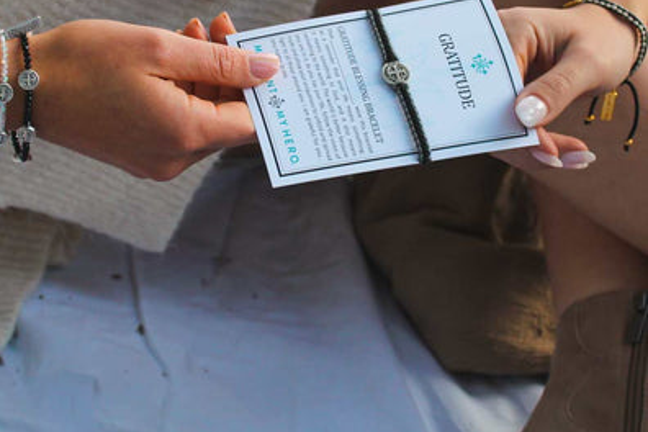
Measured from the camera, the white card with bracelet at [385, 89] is 72 centimetres away.
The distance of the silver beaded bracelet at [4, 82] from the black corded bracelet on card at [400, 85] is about 20 centimetres.
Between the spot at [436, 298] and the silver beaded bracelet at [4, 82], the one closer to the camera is the silver beaded bracelet at [4, 82].
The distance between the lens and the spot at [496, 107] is 71 centimetres.
